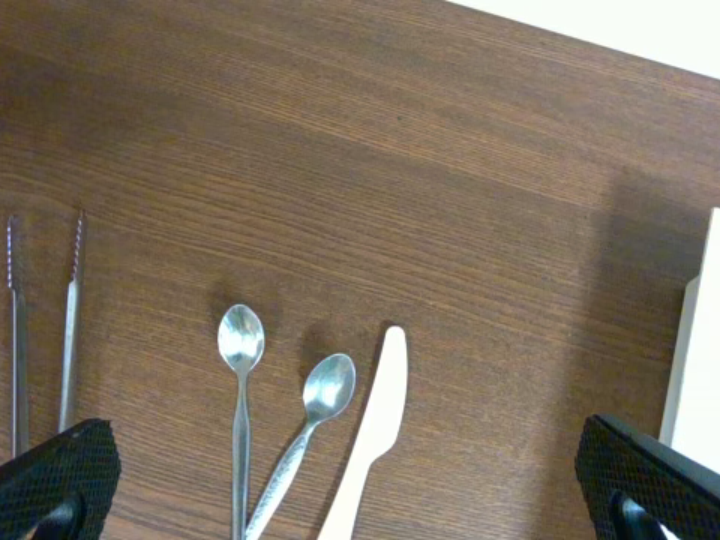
1. Give the 3D distance separating point column 242, row 302 and point column 17, row 452. Give it in mm.
That's roughly 150 mm.
2. Give the 3D distance separating point column 443, row 134 and point column 531, row 317. Give it in mm.
That's roughly 146 mm.
3. Give the 3D distance separating point column 213, row 275 and point column 657, row 410. Give it in mm.
That's roughly 304 mm.
4. What's the distance from my viewpoint to point column 242, row 302, in mm?
I'd estimate 308 mm.
5. From where the camera is, is point column 531, row 317 the more distant one compared to point column 17, row 452? Reply YES or NO.
YES
